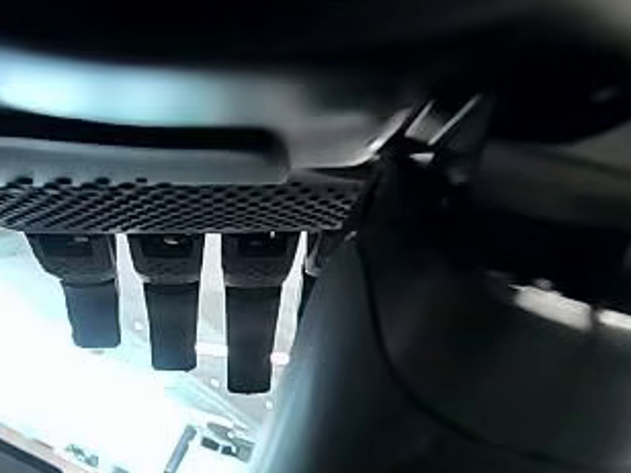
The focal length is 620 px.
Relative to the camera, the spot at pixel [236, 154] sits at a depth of 2.6 in.
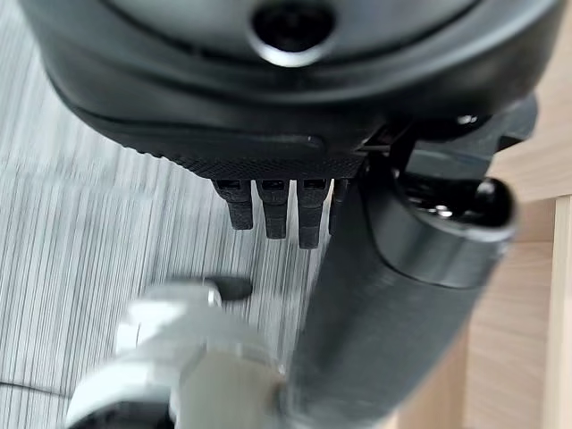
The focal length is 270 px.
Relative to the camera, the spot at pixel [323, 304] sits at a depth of 2.9 in.
